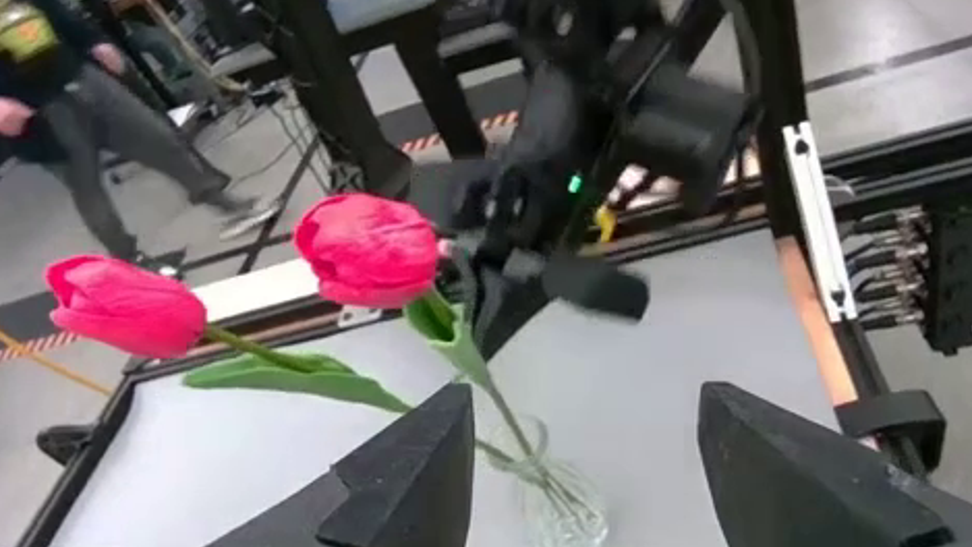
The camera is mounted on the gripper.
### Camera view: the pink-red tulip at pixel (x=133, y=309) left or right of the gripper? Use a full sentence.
In the photo, the pink-red tulip at pixel (x=133, y=309) is found to the left of the gripper.

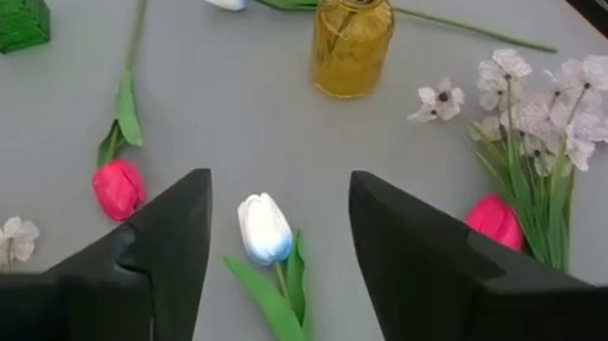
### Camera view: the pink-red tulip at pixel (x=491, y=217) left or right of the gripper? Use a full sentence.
In the photo, the pink-red tulip at pixel (x=491, y=217) is found to the right of the gripper.

